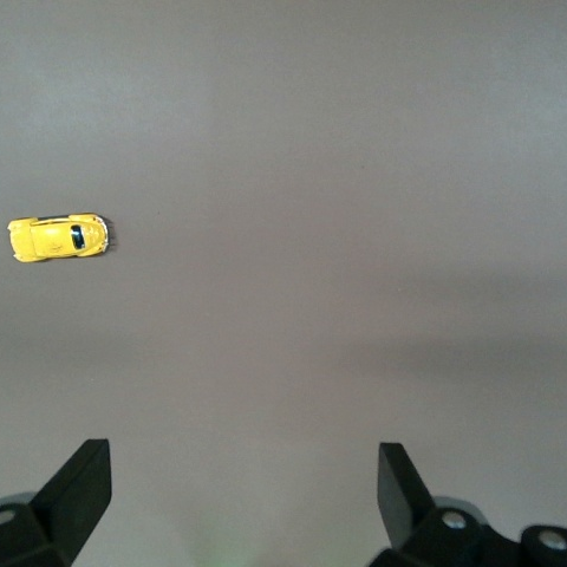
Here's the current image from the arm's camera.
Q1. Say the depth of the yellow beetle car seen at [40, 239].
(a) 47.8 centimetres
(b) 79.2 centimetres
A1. a

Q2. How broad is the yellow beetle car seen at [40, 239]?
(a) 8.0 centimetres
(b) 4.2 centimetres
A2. b

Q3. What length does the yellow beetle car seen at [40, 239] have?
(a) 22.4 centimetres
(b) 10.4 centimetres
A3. b

